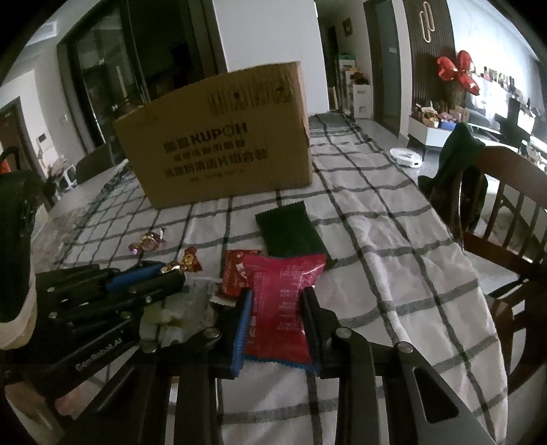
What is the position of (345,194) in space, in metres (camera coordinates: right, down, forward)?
(0.078, -0.047, 0.228)

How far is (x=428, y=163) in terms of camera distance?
5.255 ft

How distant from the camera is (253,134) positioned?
0.198 m

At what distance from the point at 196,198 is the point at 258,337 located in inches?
8.12

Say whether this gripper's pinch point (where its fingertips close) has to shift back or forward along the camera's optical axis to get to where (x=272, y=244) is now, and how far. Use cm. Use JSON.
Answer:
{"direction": "forward", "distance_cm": 5.3}

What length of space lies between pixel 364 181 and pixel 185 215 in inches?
9.07

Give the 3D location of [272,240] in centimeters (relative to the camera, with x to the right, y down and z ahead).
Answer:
(-0.4, 0.5, 18.6)

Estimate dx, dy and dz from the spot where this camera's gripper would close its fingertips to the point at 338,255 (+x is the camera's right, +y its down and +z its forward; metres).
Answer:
(0.050, -0.020, 0.040)

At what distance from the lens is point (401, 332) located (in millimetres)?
106

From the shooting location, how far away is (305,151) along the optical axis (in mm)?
213

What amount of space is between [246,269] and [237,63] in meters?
1.351

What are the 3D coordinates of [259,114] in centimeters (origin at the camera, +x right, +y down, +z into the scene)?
(-1.7, -11.9, 18.3)

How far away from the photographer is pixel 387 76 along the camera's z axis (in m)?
1.954

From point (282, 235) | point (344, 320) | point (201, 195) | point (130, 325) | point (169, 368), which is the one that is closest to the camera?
point (169, 368)

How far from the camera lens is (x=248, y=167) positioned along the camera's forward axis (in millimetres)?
229

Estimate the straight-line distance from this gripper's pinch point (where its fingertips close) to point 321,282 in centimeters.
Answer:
4.2

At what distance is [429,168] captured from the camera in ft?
5.033

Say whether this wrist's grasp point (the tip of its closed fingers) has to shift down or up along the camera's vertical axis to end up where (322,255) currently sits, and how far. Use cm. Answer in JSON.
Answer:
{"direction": "up", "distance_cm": 2.3}

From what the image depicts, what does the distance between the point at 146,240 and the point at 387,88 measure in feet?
10.715

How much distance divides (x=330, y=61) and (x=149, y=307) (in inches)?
161.32

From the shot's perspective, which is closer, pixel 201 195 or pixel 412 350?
pixel 412 350

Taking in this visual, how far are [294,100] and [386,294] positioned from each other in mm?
185

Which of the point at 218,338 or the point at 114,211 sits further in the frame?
the point at 114,211

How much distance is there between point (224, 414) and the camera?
3.67 inches

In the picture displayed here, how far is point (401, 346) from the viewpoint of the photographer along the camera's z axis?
6.4cm

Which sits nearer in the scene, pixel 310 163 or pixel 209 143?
pixel 209 143

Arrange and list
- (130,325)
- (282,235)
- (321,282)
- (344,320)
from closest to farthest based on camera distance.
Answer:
(130,325) → (344,320) → (321,282) → (282,235)
